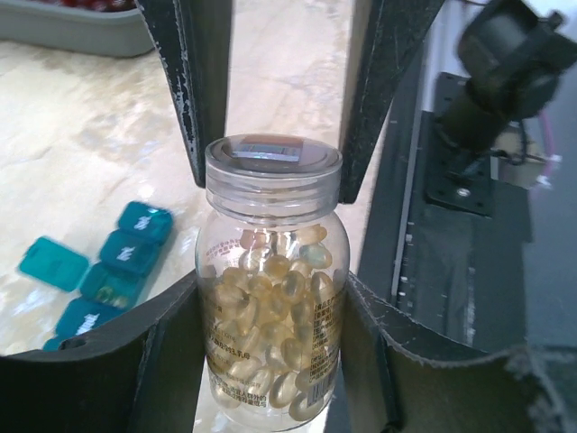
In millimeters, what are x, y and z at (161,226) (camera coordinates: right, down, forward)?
(-107, 6, 284)

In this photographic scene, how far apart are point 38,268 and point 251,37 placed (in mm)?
359

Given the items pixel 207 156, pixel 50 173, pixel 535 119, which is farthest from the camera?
pixel 535 119

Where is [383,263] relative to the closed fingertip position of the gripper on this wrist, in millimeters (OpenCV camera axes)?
(89, 16, 172)

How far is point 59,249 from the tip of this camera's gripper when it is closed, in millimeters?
187

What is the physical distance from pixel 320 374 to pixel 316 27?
1.555 feet

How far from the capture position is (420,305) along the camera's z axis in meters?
0.301

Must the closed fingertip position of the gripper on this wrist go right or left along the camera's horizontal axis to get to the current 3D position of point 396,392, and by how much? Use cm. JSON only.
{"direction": "right", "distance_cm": 2.7}

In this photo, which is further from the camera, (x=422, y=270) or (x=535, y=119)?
(x=535, y=119)

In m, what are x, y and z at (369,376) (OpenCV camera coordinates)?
(0.018, 0.038, 0.085)

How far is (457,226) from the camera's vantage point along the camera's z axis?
1.120 ft

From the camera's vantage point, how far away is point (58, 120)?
0.348m

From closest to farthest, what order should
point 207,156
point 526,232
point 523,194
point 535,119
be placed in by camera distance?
point 207,156
point 526,232
point 523,194
point 535,119

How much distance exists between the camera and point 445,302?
0.995 feet

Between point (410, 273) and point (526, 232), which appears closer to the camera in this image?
point (410, 273)

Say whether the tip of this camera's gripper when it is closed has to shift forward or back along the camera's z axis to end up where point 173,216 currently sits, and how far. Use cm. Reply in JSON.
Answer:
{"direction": "forward", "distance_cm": 16.6}

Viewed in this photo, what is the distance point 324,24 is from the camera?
0.479 metres

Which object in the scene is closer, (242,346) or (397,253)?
(242,346)

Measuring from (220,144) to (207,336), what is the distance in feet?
0.206

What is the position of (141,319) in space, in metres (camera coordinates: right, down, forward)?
(-0.039, 0.026, 0.089)

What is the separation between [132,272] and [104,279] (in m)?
0.024

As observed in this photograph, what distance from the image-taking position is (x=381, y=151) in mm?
384

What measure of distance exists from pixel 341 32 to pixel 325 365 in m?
0.473

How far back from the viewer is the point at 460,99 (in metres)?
0.354

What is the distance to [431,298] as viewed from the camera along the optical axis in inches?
11.99

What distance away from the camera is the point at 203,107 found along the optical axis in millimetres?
96

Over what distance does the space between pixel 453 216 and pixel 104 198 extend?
33.0cm
